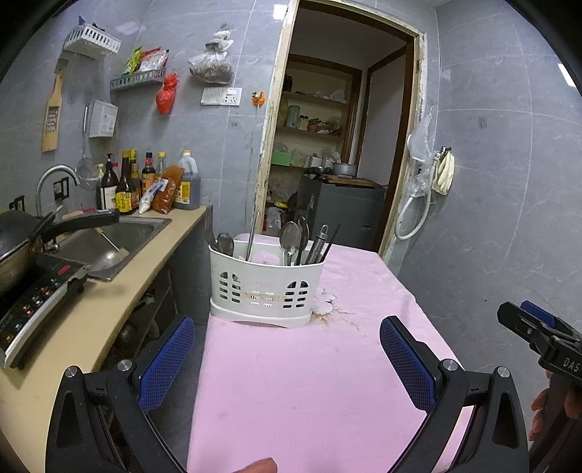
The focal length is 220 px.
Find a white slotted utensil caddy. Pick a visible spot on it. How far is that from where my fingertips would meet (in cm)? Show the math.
Where the fingertips would meet: at (287, 312), depth ≈ 13.1 cm
White slotted utensil caddy: at (249, 291), depth ≈ 34.2 cm
Ahead = object depth - fingertip depth = 34.2 - 13.1 = 21.1 cm
Right of the fingertips ≈ -5.9 cm
Down from the fingertips ≈ 2.4 cm
Straight-line distance = √(ahead² + right² + down²) = √(21.1² + (-5.9)² + 2.4²) = 22.0 cm
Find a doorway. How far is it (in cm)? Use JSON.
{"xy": [340, 68], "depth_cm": 160.8}
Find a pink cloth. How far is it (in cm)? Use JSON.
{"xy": [316, 398], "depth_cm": 25.8}
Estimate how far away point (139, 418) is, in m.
0.041
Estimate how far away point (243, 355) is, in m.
0.311
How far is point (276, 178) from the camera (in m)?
2.118
